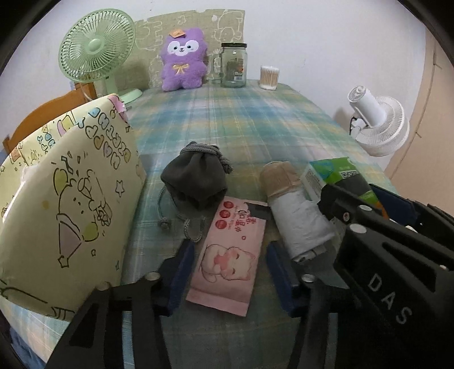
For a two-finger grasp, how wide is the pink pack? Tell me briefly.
Somewhere near 3.9 cm.
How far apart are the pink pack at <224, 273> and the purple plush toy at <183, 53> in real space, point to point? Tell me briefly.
About 53.0 cm apart.
